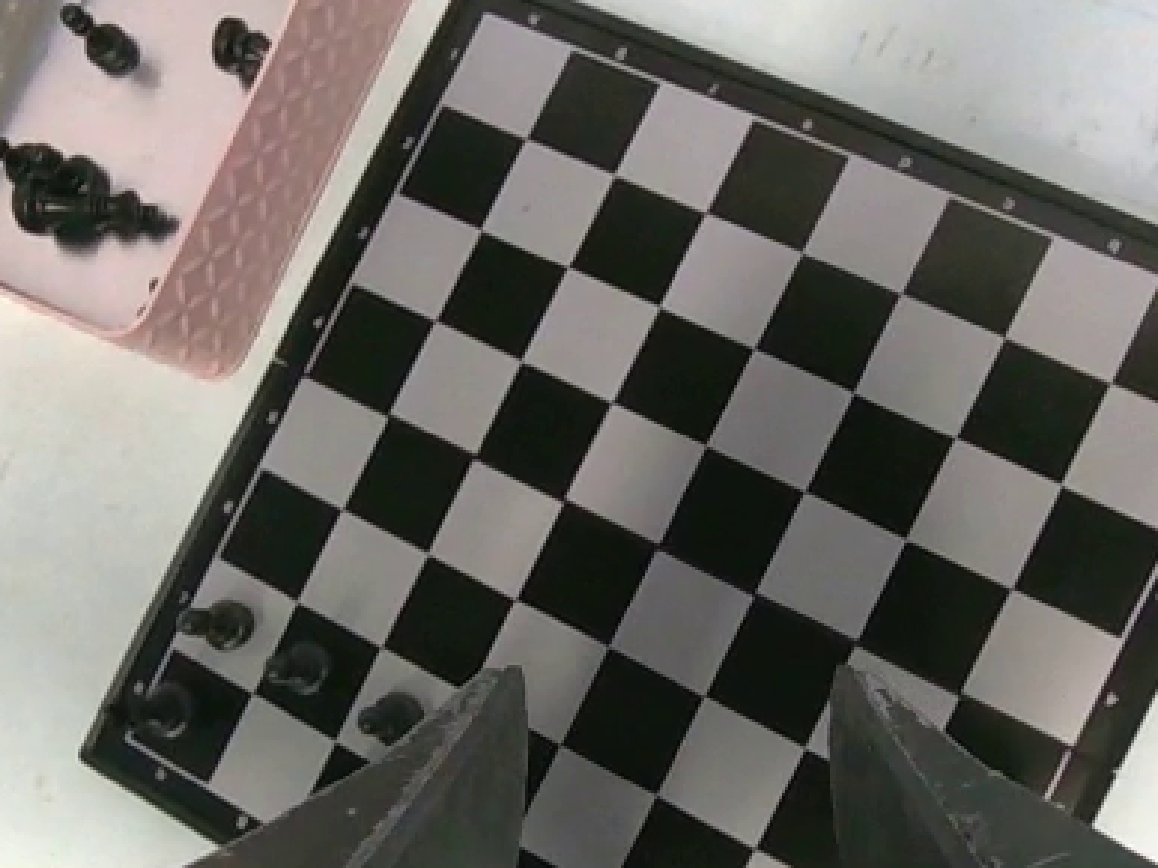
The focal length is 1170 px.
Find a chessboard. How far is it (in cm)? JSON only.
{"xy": [693, 389], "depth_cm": 34.1}
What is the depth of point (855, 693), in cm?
13.0
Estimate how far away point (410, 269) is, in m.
0.36
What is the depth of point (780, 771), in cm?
32.6
